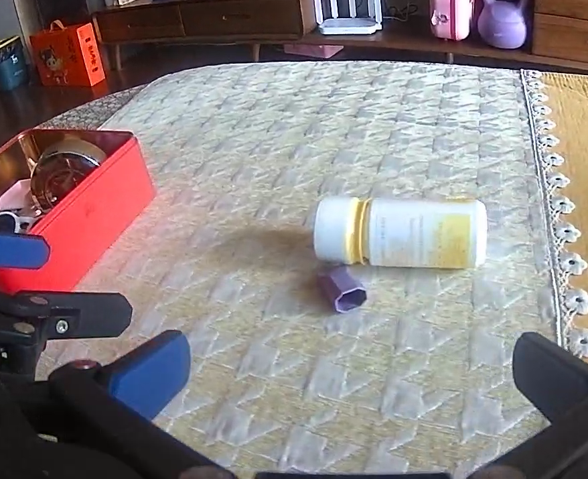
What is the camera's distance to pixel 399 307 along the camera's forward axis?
1.007 ft

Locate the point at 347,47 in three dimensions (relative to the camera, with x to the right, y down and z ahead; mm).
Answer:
(214, -817, 2013)

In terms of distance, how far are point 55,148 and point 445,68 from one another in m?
0.465

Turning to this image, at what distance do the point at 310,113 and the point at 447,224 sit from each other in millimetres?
283

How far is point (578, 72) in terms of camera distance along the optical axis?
1.395 m

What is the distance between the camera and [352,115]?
519mm

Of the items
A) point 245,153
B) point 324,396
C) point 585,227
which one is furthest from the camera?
point 245,153

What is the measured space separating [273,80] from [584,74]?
129.6 centimetres

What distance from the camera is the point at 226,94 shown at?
0.608 metres

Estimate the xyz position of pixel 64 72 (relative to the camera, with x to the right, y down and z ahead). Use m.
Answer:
(-1.209, -0.839, 2.292)

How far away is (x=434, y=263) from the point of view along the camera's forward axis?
0.308m

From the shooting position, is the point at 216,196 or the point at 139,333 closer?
the point at 139,333

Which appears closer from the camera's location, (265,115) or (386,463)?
(386,463)

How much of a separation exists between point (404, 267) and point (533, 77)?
37.4 cm

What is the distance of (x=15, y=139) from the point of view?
478 millimetres

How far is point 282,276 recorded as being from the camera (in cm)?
34.7

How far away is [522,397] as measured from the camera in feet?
0.785

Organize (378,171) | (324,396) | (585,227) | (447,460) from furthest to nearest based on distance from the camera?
(378,171) → (585,227) → (324,396) → (447,460)

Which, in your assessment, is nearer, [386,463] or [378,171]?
[386,463]

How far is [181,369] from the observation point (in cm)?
12.1

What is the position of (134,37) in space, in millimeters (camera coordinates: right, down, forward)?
(-776, -938, 2150)

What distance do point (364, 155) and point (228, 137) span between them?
6.09 inches

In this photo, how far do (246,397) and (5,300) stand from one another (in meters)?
0.159
